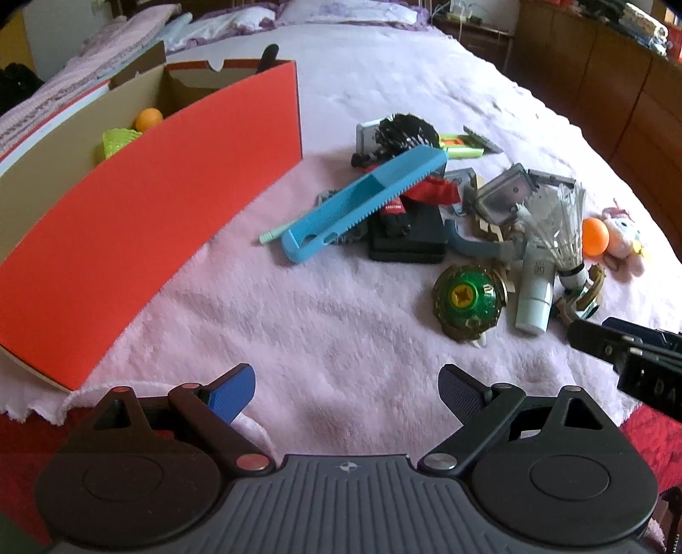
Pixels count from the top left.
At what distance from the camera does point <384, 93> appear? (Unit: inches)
Close to 19.3 inches.
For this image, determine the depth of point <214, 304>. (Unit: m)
Maybe 0.229 meters.
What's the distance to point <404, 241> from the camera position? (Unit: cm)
Roughly 24.4 centimeters.
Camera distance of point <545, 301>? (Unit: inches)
8.8 inches, roughly.
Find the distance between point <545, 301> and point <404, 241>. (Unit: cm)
roughly 12.6 centimeters
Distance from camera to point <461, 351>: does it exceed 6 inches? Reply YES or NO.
YES.
